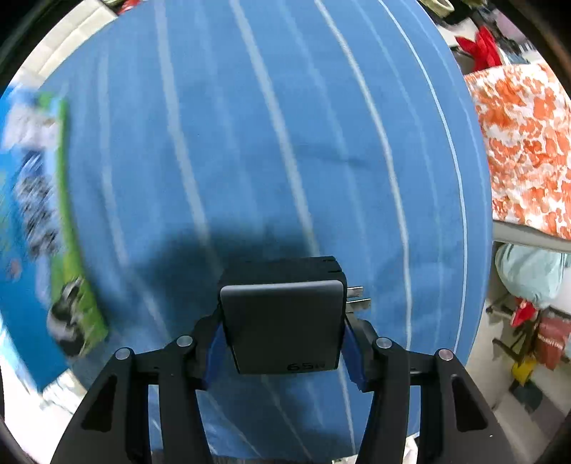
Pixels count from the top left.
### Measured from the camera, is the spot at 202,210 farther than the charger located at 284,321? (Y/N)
Y

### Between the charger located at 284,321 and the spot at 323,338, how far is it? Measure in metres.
about 0.02 metres

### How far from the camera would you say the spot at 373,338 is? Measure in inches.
about 3 inches

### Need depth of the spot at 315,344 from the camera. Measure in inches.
about 4 inches

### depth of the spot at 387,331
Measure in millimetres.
about 178 millimetres

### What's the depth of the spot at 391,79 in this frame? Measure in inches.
about 5 inches

